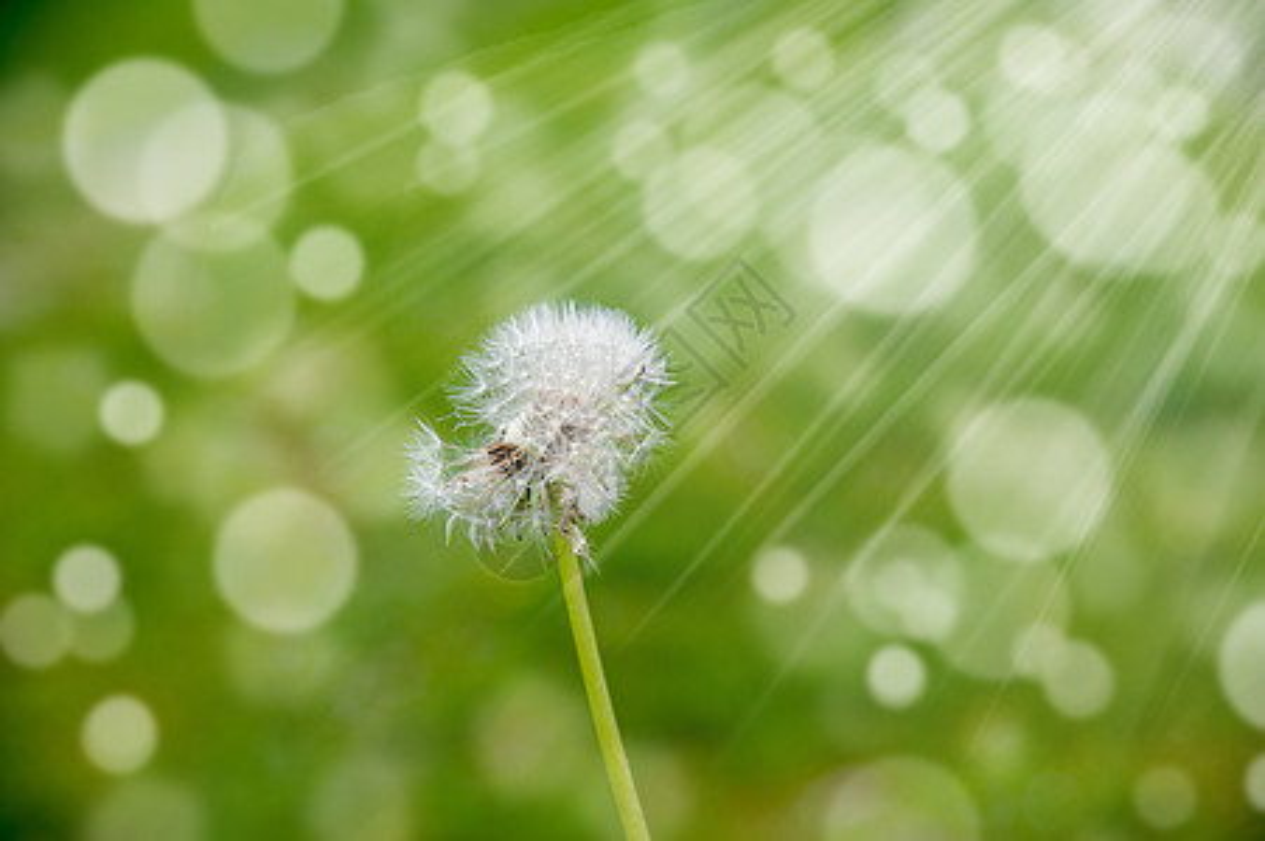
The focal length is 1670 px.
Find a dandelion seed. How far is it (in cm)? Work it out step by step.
Position in the image: (545, 427)
Endpoints: (450, 522), (643, 329)
Size in the image = sqrt((643 - 450)**2 + (522 - 329)**2) = 273 px
Real size ~ 4.2 cm
Distance from the camera = focal length * real size / size in the image = 1670 * 4.2 / 273 = 25.7 cm
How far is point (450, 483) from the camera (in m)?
0.25
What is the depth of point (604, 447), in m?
0.25
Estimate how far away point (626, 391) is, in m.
0.26
